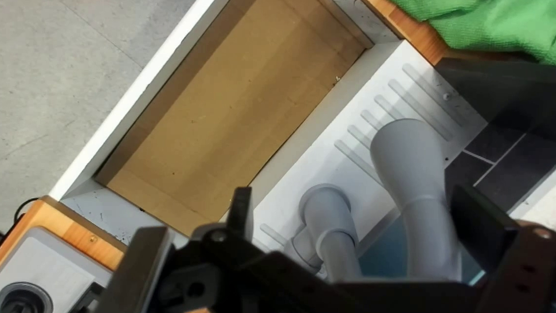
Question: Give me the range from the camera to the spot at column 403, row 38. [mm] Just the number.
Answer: 320

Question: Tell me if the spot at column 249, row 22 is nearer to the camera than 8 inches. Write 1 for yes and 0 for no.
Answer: 0

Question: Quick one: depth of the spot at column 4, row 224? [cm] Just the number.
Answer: 91.2

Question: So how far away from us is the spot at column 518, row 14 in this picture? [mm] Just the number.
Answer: 279

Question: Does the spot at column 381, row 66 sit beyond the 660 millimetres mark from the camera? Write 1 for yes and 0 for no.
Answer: 0

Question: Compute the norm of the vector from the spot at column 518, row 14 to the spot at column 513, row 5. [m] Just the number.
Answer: 0.009

